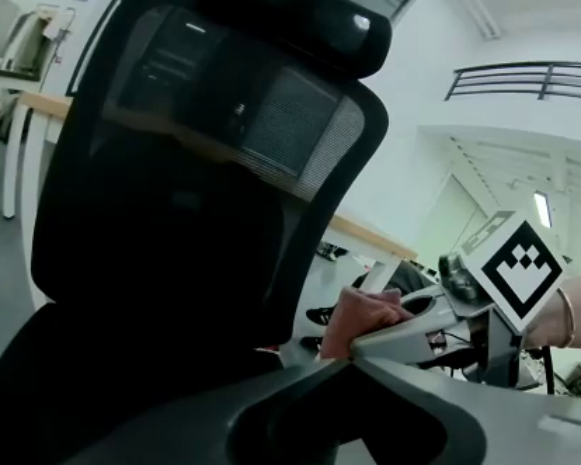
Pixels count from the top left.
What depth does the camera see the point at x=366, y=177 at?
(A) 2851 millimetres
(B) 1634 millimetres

A

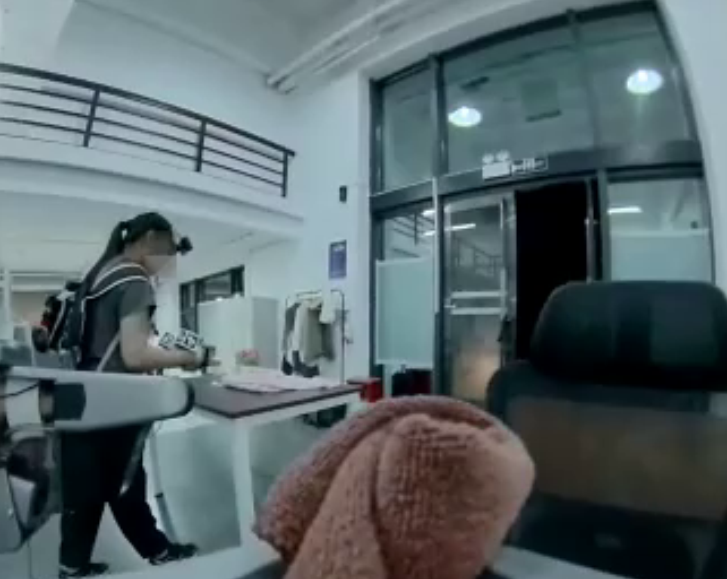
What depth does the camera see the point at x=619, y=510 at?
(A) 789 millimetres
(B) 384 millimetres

B

